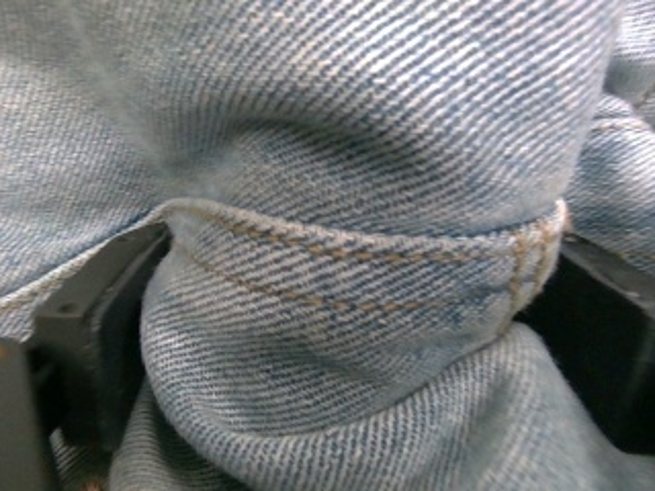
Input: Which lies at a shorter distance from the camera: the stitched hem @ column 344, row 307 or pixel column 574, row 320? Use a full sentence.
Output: Between the stitched hem @ column 344, row 307 and pixel column 574, row 320, the one more in the foreground is the stitched hem @ column 344, row 307.
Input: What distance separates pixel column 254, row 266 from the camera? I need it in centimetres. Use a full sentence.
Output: By my estimate, pixel column 254, row 266 is 6.1 cm from the camera.
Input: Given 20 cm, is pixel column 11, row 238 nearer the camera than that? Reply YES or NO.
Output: YES
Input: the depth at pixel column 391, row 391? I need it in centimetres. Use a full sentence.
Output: Pixel column 391, row 391 appears at a camera distance of 6.6 cm.
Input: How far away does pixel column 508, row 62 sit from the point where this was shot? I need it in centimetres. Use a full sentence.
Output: Along the camera's viewing axis, pixel column 508, row 62 is 5.4 cm out.
